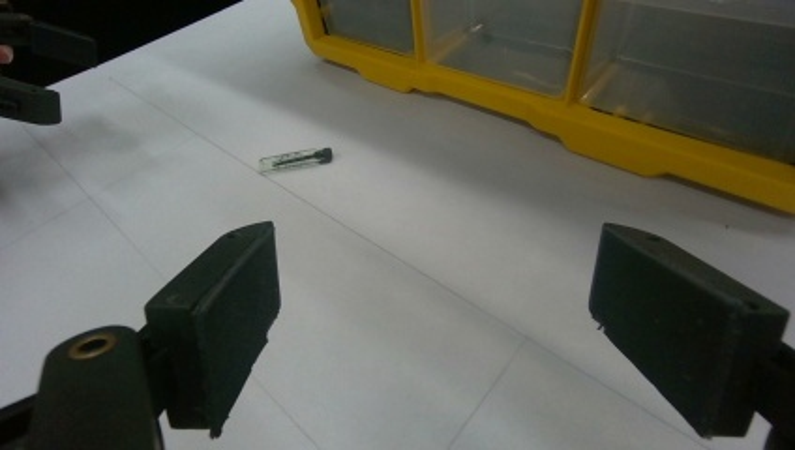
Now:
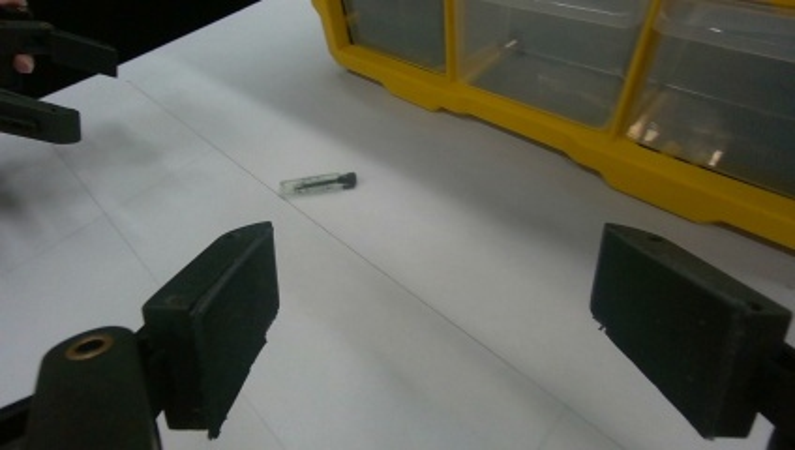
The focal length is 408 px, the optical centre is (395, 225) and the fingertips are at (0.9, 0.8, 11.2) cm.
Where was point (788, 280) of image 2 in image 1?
[727, 220]
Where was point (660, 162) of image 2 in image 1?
[612, 122]
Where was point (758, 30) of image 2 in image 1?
out of view
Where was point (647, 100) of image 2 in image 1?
[599, 70]
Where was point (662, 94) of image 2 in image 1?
[614, 65]
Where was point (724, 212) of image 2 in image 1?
[669, 164]
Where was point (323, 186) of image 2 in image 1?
[301, 161]
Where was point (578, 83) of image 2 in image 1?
[536, 57]
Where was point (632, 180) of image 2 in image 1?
[589, 143]
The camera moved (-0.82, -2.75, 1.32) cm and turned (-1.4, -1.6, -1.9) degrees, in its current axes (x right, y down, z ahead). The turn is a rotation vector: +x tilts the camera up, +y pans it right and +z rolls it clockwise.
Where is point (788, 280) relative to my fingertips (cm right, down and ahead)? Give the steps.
In image 1: (727, 220)
Lens distortion: small
Without the rotation = (727, 220) rotated by (1.4, 1.6, 1.9) degrees = (747, 221)
Parallax in y = 221 - 280 = -59 px
Pixels from centre = 221 - 225 = -4 px
Depth = (focal length × move down - pixels from centre × move ahead) / parallax = (408 × (-2.75) - (-4) × 1.32) / (-59) = (-1122 - (-5.28)) / (-59) = -1116.72 / (-59) = 18.9 cm
Right of the camera = (x - centre x) × depth / focal length = (788 - 395) × 18.9 / 408 = 18.2 cm
Down from the camera = (y - centre y) × depth / focal length = (280 - 225) × 18.9 / 408 = 2.5 cm
From the fingertips = (right, down, depth) - fingertips = (18.2, 2.5, 18.9) - (0.9, 0.8, 11.2) = (17.3, 1.7, 7.7) cm
Between the fingers? no
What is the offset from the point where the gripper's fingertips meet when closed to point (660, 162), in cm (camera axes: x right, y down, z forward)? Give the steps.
In image 1: (612, 122)
Lens distortion: small
Without the rotation = (612, 122) rotated by (1.4, 1.6, 1.9) degrees = (632, 117)
Parallax in y = 117 - 162 = -45 px
Pixels from centre = 117 - 225 = -108 px
Depth = (focal length × move down - pixels from centre × move ahead) / parallax = (408 × (-2.75) - (-108) × 1.32) / (-45) = (-1122 - (-142.56)) / (-45) = -979.44 / (-45) = 21.8 cm
Right of the camera = (x - centre x) × depth / focal length = (660 - 395) × 21.8 / 408 = 14.2 cm
Down from the camera = (y - centre y) × depth / focal length = (162 - 225) × 21.8 / 408 = -3.4 cm
From the fingertips = (right, down, depth) - fingertips = (14.2, -3.4, 21.8) - (0.9, 0.8, 11.2) = (13.3, -4.2, 10.6) cm
Between the fingers? no
